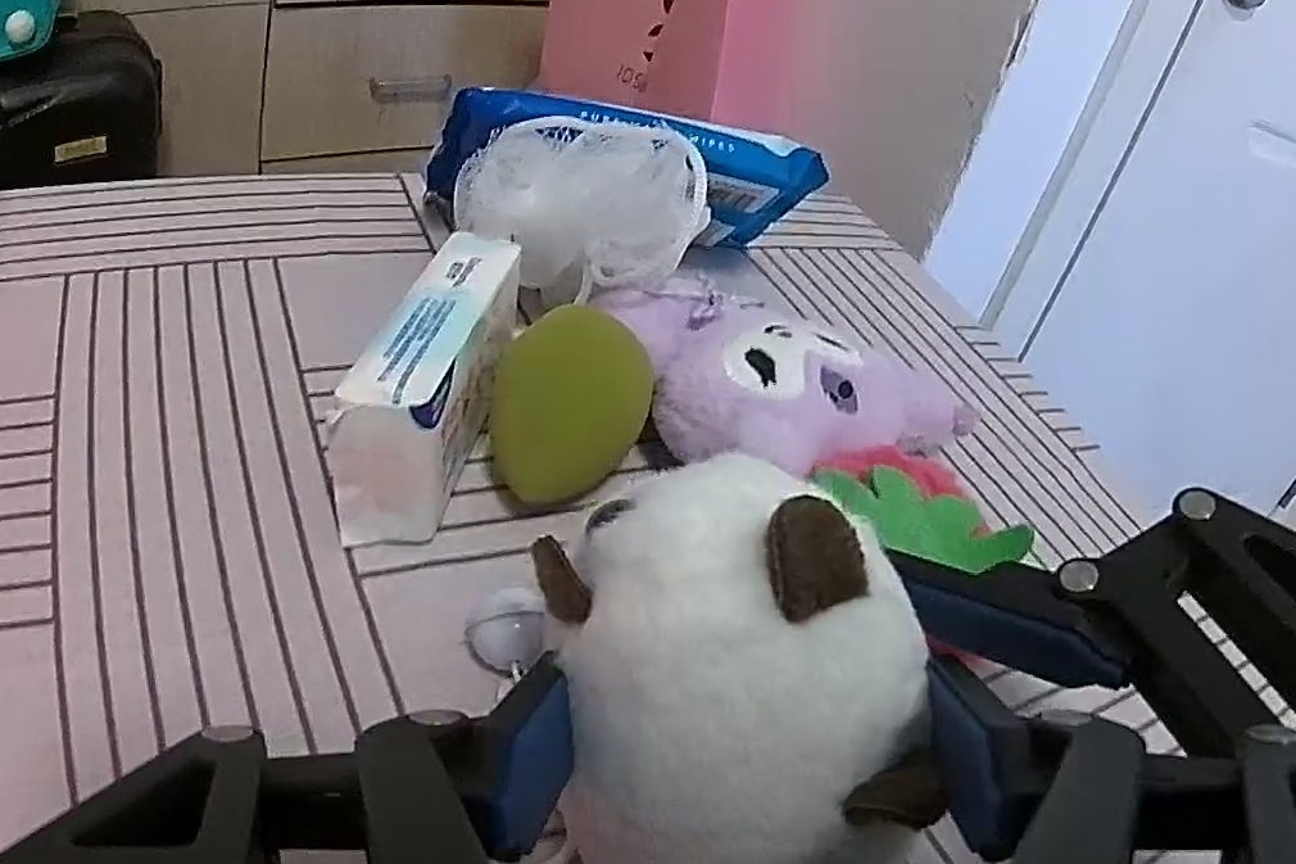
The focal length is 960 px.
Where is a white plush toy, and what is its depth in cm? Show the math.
Pixel: (733, 633)
Edge pixels: (573, 710), (925, 670)
Span in the image = √((925 − 573)² + (710 − 670)²) = 354 px
True span ≈ 5.4 cm
Depth = focal length × true span / span in the image = 960 × 5.4 / 354 = 14.6 cm
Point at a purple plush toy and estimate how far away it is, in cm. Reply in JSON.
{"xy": [769, 384], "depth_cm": 24.8}
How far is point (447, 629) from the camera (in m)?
0.20
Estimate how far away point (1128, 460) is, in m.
0.99
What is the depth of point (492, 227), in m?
0.25
